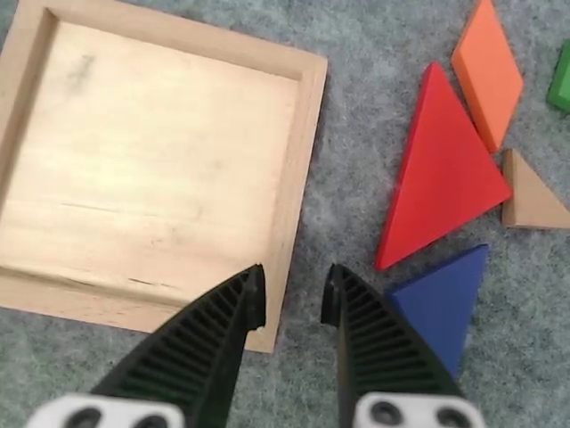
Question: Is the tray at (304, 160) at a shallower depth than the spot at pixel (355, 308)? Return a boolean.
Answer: false

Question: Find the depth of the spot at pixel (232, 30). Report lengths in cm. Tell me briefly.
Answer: From the lens, the spot at pixel (232, 30) is about 17.6 cm away.

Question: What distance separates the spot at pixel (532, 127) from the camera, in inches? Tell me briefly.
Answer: In this image, the depth of the spot at pixel (532, 127) is roughly 7.6 in.

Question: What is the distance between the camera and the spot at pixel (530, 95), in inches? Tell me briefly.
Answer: In camera coordinates, the spot at pixel (530, 95) has a depth of 7.7 in.

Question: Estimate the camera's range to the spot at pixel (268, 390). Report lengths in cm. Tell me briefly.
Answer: The spot at pixel (268, 390) sits 15.8 cm from the camera.

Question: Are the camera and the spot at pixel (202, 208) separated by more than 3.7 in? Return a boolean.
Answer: true

